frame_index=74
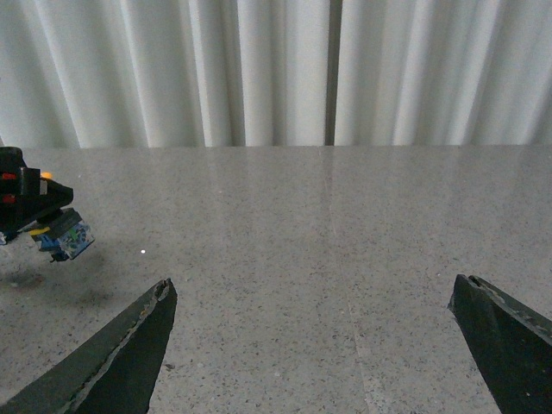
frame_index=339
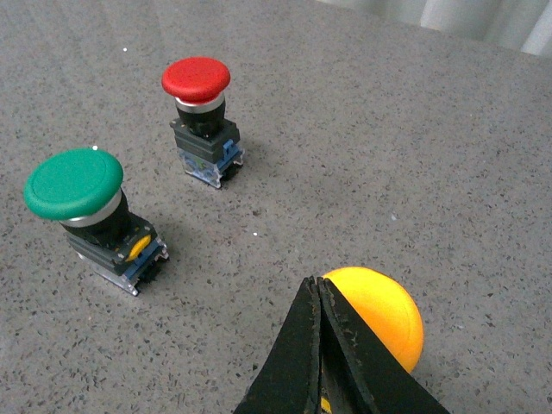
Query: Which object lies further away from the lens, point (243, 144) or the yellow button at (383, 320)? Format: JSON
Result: {"estimate": "point (243, 144)"}
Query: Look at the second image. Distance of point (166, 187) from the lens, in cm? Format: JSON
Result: {"estimate_cm": 24.2}
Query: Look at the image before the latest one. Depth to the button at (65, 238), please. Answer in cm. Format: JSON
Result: {"estimate_cm": 29.6}
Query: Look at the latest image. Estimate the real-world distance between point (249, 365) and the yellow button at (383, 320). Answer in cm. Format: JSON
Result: {"estimate_cm": 9.0}
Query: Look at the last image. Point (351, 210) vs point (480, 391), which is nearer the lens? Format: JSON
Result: {"estimate": "point (480, 391)"}
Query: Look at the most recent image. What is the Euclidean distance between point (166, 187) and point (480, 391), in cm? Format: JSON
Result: {"estimate_cm": 21.9}
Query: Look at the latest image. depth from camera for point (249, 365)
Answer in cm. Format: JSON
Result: {"estimate_cm": 17.0}
